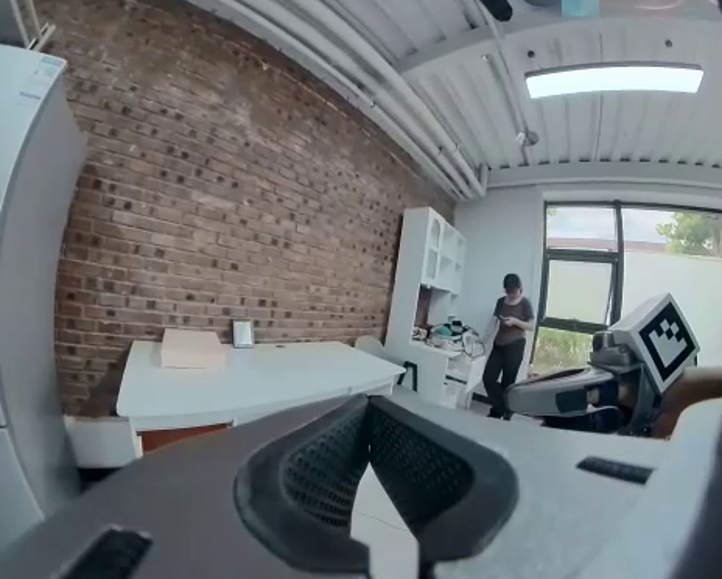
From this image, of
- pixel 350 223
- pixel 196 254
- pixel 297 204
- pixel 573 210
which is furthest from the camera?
pixel 573 210

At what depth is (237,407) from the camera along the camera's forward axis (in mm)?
602

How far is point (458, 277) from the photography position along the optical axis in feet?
8.351

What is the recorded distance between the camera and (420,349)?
1.790 m

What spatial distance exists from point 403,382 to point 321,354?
847mm

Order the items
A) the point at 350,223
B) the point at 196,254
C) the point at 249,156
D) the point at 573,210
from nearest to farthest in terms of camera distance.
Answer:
the point at 196,254 → the point at 249,156 → the point at 350,223 → the point at 573,210

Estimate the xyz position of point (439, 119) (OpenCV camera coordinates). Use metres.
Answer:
(0.782, -1.698, 1.955)

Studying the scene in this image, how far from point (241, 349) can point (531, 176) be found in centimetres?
341.2

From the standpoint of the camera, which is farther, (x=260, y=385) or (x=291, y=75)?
(x=291, y=75)

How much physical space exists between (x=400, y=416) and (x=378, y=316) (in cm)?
194.4

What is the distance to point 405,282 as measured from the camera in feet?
6.402

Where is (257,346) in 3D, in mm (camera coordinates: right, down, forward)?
(-553, 306, 1183)

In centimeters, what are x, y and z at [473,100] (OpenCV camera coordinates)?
(100.5, -168.4, 161.8)

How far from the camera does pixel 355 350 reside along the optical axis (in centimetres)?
147.8

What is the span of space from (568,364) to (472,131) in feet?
9.678

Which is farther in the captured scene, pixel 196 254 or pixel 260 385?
pixel 196 254

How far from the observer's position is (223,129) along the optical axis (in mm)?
947

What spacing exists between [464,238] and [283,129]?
7.272 feet

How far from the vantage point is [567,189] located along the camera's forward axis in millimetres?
2149

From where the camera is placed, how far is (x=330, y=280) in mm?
1593

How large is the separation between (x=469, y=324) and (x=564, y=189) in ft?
6.774

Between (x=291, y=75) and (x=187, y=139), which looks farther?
(x=291, y=75)

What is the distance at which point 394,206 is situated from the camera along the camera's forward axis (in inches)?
79.95
